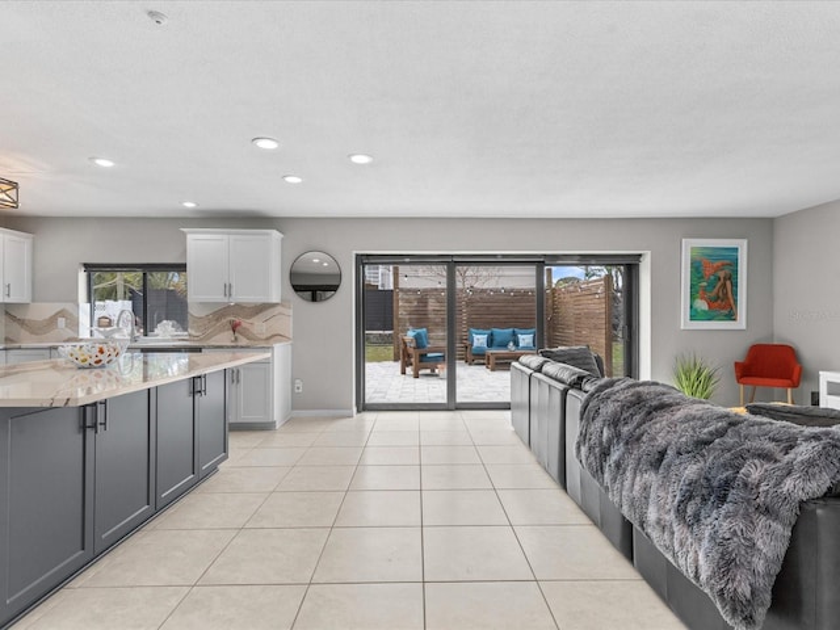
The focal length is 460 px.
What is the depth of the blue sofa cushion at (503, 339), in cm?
564.8
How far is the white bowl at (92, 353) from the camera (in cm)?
255.9
